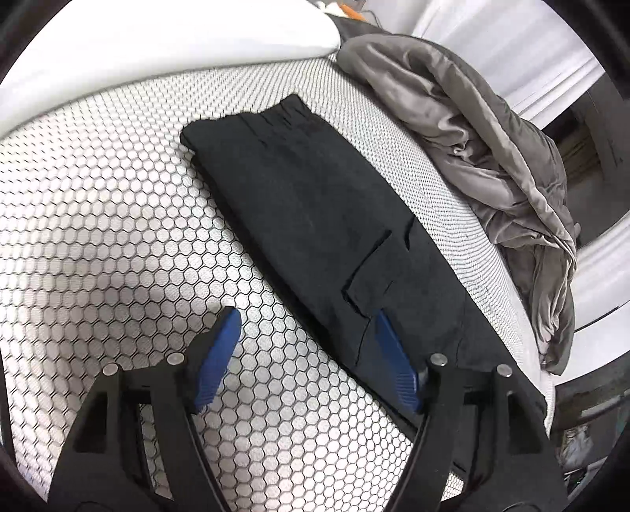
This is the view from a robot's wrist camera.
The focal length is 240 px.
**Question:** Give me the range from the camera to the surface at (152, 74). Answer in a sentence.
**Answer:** The range from the camera to the surface at (152, 74) is 165 millimeters.

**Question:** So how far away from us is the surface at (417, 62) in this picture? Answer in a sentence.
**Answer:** As far as I can tell, the surface at (417, 62) is 353 millimeters from the camera.

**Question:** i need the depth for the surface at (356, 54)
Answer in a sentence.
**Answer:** As far as I can tell, the surface at (356, 54) is 390 millimeters from the camera.

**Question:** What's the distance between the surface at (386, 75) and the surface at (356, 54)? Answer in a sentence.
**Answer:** The surface at (386, 75) and the surface at (356, 54) sit about 80 millimeters from each other.

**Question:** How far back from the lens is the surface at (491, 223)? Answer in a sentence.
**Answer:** The camera depth at the surface at (491, 223) is 524 millimeters.

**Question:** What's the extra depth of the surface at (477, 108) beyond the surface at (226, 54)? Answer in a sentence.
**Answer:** The camera's distance to the surface at (477, 108) is greater than its distance to the surface at (226, 54) by 116 millimeters.

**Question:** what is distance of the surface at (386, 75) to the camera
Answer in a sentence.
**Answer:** The surface at (386, 75) appears at a camera distance of 399 millimeters.

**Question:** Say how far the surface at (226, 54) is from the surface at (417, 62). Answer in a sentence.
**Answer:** As the crow flies, the surface at (226, 54) to the surface at (417, 62) is 380 millimeters.

